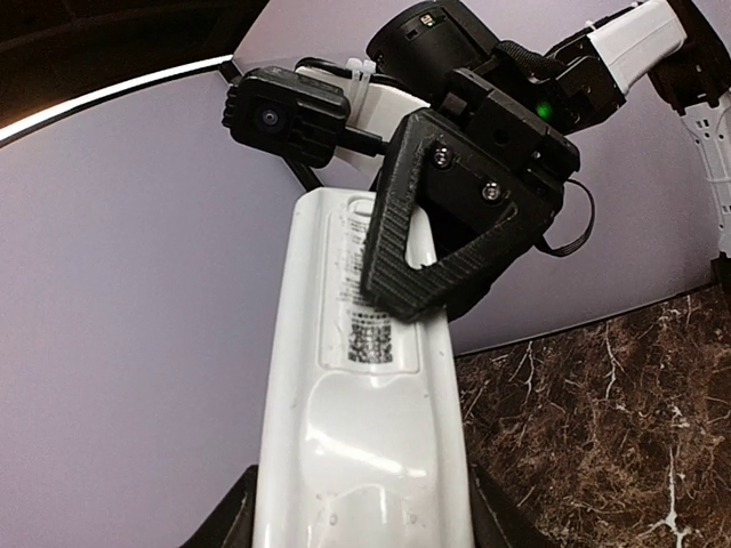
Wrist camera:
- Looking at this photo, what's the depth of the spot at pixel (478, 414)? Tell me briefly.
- Somewhere near 26.6 inches.
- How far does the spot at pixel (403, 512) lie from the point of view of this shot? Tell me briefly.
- About 2.8 inches.
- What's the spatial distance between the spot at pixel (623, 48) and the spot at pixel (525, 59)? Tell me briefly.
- About 4.5 inches, straight-line.
